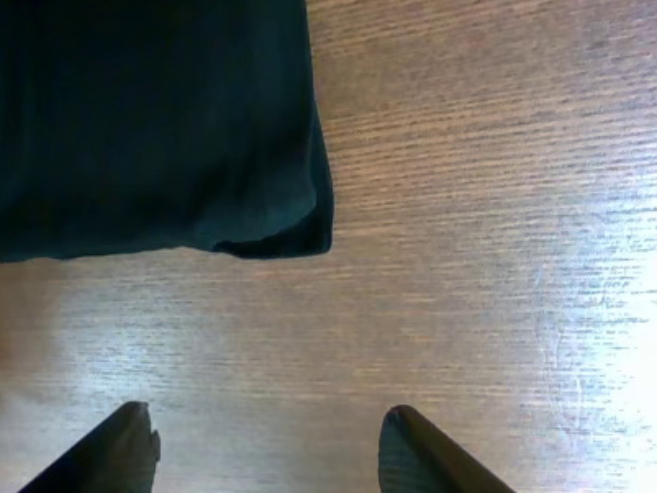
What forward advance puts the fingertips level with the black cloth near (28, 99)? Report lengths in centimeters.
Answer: 13.0 centimeters.
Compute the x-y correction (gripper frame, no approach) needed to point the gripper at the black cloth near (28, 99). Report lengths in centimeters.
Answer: Left by 9.0 centimeters, up by 3.5 centimeters.
